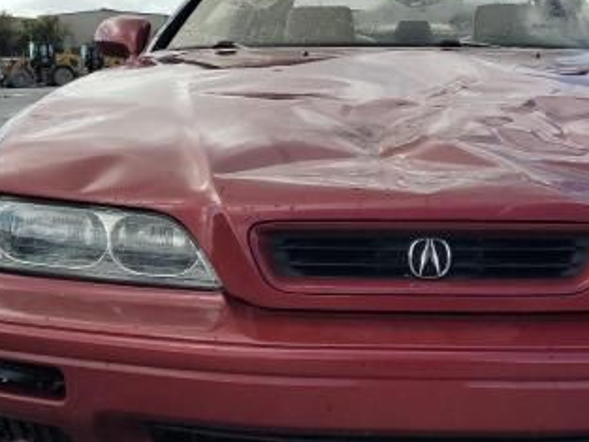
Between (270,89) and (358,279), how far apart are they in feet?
2.35

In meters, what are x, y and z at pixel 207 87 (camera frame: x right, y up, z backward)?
(-0.20, 0.31, -2.21)

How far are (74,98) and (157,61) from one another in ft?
1.86

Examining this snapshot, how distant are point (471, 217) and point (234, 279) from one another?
0.43 meters

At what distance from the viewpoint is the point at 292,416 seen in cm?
154

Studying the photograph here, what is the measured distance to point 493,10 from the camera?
2.90 meters

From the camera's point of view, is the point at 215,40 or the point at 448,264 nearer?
the point at 448,264

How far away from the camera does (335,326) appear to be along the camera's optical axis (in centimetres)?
158

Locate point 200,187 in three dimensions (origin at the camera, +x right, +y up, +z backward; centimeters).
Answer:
(-17, 6, -173)

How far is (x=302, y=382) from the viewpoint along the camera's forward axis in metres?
1.53

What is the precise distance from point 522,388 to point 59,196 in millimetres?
920

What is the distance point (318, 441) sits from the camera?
158 cm

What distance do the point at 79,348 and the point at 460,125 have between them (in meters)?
0.84

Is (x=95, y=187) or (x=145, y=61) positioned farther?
(x=145, y=61)

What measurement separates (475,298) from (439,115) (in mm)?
504

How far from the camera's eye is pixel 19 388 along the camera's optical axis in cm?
175

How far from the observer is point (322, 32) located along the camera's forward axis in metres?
2.92

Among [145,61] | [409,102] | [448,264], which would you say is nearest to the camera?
[448,264]

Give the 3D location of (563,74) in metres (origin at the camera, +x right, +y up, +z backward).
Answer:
(0.67, 0.37, -2.28)

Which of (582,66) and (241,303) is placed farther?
(582,66)

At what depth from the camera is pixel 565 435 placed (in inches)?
58.7

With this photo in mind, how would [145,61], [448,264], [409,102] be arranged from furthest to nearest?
1. [145,61]
2. [409,102]
3. [448,264]

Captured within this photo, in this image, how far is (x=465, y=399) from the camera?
1.49 meters
